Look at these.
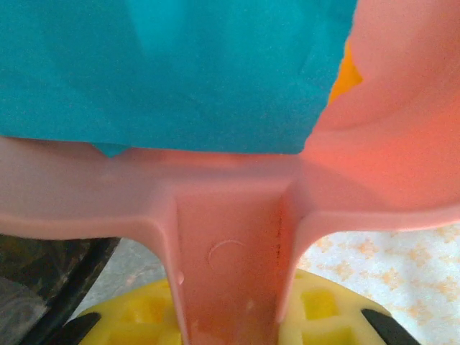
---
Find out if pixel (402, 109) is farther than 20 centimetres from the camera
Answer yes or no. no
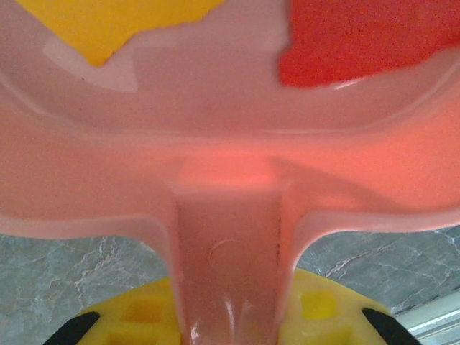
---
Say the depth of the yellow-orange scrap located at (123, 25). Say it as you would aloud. seven centimetres
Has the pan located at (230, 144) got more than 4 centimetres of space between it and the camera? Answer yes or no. yes
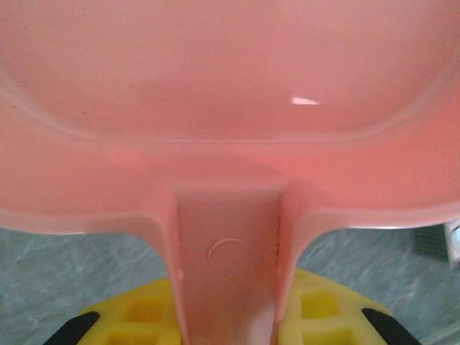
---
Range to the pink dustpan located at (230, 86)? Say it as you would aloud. seven centimetres
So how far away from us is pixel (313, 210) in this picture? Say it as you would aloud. five centimetres
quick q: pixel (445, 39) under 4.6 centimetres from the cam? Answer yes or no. no
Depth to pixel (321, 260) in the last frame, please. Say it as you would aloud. thirty-eight centimetres
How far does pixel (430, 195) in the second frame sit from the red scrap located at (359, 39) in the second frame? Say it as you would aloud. four centimetres
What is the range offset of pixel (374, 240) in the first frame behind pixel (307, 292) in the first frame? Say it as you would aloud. seventy-three centimetres
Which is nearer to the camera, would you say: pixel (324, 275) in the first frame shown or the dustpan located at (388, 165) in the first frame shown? the dustpan located at (388, 165) in the first frame shown
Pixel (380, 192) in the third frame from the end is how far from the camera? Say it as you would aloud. six centimetres
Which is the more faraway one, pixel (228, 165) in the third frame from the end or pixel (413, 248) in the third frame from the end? pixel (413, 248) in the third frame from the end
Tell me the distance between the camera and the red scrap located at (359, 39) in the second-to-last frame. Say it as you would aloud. seven centimetres
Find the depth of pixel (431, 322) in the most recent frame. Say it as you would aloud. forty-six centimetres
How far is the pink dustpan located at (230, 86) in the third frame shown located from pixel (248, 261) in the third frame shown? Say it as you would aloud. four centimetres
